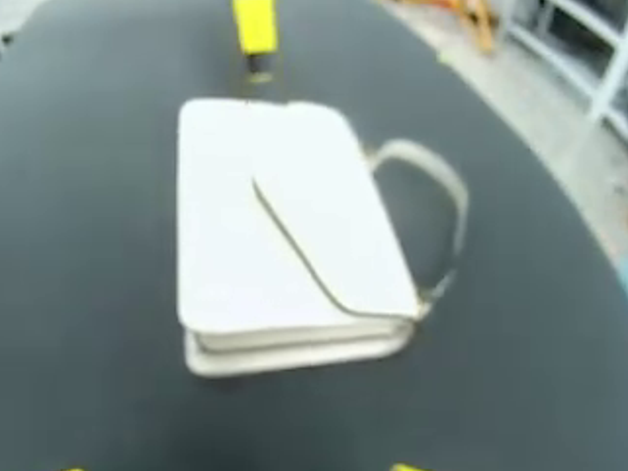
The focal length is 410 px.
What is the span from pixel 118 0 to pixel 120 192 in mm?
609

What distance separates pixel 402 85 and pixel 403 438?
42.1 cm

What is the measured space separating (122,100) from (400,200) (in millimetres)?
316

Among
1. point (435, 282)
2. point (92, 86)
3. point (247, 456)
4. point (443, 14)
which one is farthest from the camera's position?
point (443, 14)

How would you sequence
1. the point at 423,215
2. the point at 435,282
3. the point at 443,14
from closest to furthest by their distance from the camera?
1. the point at 435,282
2. the point at 423,215
3. the point at 443,14

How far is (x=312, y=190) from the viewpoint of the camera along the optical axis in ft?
0.874

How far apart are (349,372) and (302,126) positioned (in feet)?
0.600

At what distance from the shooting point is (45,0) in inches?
29.28

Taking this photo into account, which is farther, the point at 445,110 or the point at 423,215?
the point at 445,110

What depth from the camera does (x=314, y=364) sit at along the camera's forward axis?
0.250 meters

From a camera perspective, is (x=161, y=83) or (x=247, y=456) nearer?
(x=247, y=456)

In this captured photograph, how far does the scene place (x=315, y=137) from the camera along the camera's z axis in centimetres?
30.7

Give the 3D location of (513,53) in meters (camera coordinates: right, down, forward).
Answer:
(1.633, -1.516, 2.865)

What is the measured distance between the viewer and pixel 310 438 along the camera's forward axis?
0.220 metres

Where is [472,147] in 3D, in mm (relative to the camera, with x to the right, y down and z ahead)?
(177, -103, 436)

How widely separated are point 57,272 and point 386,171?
0.293 m

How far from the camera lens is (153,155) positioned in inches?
14.20

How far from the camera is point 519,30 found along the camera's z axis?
2.961 meters

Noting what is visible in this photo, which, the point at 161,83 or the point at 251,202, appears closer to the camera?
the point at 251,202

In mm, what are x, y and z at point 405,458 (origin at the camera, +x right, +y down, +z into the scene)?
(60, 129, 220)

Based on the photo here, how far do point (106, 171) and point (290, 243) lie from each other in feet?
0.691

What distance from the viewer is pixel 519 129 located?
2041 millimetres

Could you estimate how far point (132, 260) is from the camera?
0.282 meters
